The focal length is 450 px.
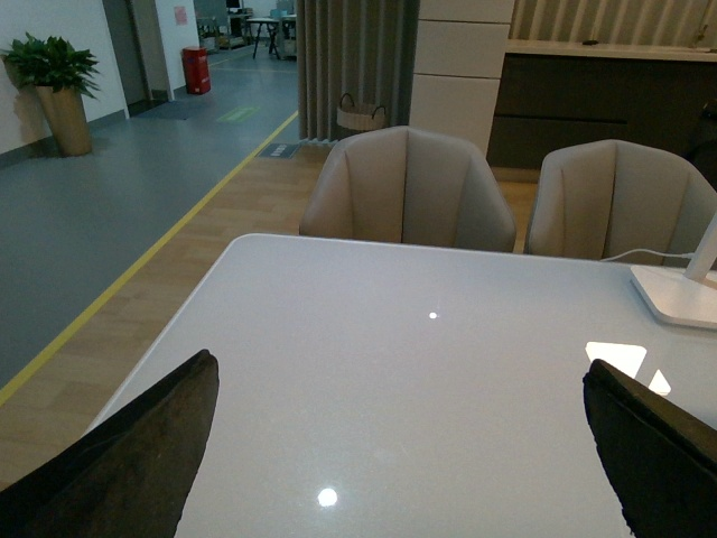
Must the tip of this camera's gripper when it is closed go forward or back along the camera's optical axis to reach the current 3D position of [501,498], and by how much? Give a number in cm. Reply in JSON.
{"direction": "forward", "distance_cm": 32.3}

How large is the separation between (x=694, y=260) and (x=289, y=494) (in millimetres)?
763

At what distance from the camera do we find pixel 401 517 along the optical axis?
0.41 m

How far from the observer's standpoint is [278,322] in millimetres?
653

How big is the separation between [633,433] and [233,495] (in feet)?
1.37

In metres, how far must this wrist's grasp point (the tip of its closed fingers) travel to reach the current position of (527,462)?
0.43

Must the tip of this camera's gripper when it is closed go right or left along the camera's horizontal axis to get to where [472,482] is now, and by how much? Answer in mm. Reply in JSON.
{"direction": "right", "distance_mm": 104}

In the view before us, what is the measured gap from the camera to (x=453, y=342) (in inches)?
24.74

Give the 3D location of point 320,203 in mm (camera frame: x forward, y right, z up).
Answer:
(906, -75, 146)

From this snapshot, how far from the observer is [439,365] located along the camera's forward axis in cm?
58.6

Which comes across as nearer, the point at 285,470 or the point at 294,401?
the point at 285,470

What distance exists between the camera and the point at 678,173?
2.874 feet

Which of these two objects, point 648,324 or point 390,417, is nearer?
point 390,417

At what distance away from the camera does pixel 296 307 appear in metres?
0.69

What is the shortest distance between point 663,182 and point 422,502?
0.82 metres

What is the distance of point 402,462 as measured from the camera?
456 millimetres

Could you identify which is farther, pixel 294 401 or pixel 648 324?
pixel 648 324

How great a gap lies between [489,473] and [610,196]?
696 millimetres

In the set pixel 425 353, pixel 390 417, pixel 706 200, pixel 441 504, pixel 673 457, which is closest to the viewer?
pixel 673 457

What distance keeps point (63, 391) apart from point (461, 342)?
133.5 centimetres

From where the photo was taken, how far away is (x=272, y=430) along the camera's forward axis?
48.4 cm

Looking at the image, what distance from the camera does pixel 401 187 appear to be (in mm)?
941

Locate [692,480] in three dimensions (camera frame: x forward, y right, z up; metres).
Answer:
(0.070, 0.052, -0.032)

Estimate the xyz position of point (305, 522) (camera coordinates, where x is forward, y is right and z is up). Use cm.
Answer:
(39.9, -4.7, -22.2)

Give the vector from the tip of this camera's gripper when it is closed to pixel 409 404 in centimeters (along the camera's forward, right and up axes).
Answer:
(42.3, 5.1, -12.9)

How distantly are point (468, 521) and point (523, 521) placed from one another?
5.0cm

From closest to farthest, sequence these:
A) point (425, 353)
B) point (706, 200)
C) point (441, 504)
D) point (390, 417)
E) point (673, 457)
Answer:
point (673, 457)
point (441, 504)
point (390, 417)
point (425, 353)
point (706, 200)
